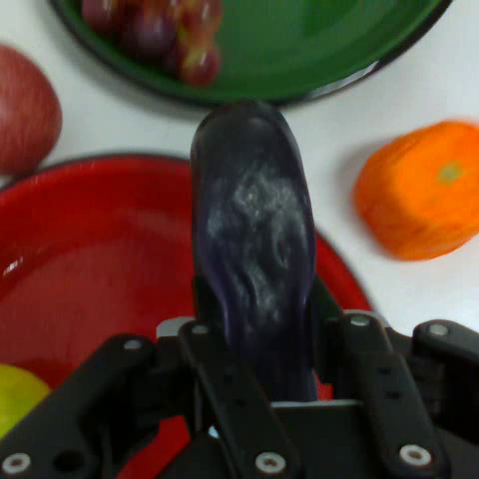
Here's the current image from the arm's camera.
1. Would a ruler show the eggplant as wider than 0.6 in?
yes
2. how long is the eggplant
Report lengths in inches. Roughly is fine. Just the number.
3
3. farther from camera: the green plate or the eggplant?
green plate
